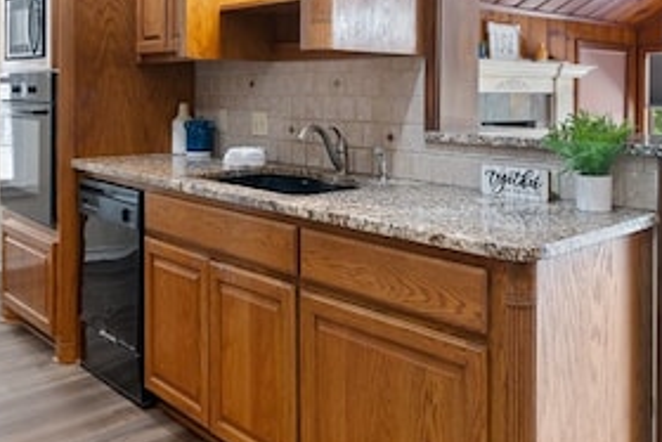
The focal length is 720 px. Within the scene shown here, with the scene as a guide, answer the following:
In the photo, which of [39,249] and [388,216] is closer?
[388,216]

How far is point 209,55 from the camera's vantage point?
314 centimetres

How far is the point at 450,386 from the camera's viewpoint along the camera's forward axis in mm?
1843

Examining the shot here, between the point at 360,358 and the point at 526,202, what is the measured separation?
676mm

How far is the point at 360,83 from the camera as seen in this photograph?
2.93 metres

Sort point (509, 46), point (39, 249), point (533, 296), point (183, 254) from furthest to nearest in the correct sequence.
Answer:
point (509, 46)
point (39, 249)
point (183, 254)
point (533, 296)

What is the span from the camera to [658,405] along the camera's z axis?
6.77 ft

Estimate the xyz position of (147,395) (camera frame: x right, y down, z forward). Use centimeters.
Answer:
(-74, 69, 317)

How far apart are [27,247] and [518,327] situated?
301cm

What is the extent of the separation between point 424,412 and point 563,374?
1.22 ft

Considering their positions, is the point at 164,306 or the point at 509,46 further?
the point at 509,46

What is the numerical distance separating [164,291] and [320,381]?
95 cm

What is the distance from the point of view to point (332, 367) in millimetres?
2152

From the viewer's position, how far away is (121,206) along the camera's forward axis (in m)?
3.11

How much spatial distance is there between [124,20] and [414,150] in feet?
5.77

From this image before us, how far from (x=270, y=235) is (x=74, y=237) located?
1.66 metres

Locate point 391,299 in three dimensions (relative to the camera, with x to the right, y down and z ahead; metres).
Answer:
(0.16, 0.20, 1.94)

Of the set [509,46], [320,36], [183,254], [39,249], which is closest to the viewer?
[320,36]

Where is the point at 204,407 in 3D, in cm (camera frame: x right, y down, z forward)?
(-44, 64, 274)

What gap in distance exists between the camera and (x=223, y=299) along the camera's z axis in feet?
8.40

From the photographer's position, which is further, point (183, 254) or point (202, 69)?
point (202, 69)

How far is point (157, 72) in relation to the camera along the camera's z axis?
3756mm

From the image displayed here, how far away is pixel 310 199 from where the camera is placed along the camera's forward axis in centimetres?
226
